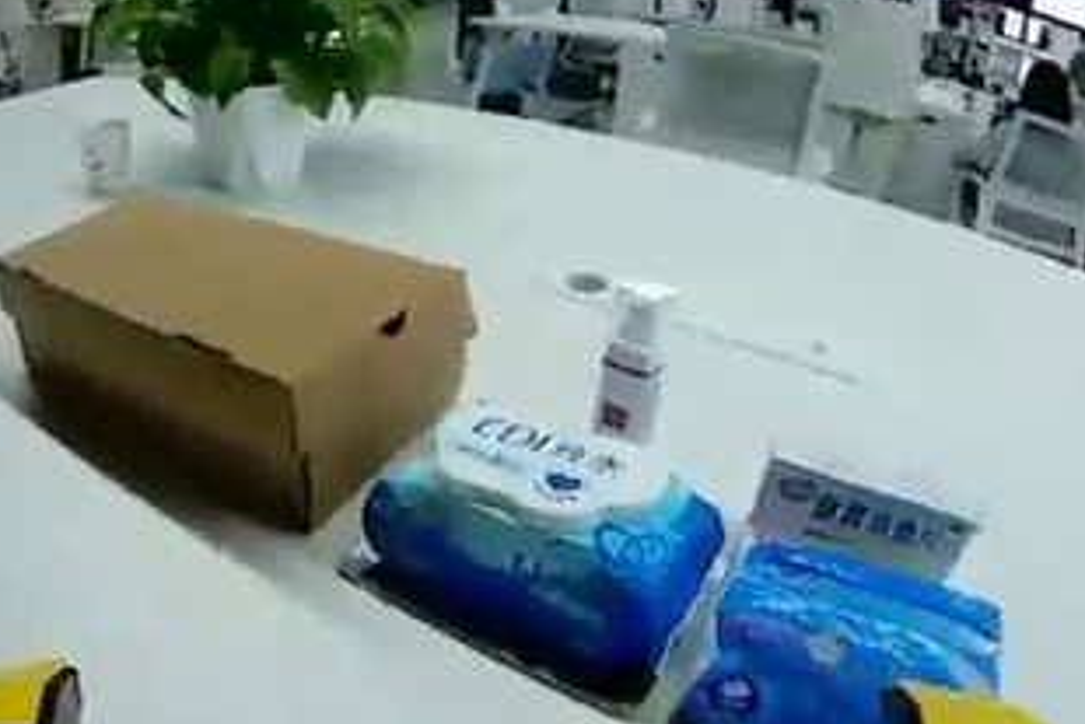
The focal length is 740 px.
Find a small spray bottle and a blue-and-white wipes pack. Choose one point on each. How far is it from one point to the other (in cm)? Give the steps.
Small spray bottle: pixel (628, 403), depth ≈ 37.2 cm
Blue-and-white wipes pack: pixel (551, 543), depth ≈ 28.7 cm
Difference in the image plane ≈ 6.8 cm
Depth difference = 37.2 − 28.7 = 8.5 cm
Distance = √(difference in the image plane² + depth difference²) = √(6.8² + 8.5²) = 10.9 cm
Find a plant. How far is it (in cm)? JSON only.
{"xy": [292, 19], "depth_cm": 74.6}
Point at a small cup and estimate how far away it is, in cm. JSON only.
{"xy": [106, 145], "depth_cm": 82.1}
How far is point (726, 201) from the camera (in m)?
0.920
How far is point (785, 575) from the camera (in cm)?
27.6
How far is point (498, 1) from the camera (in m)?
5.183
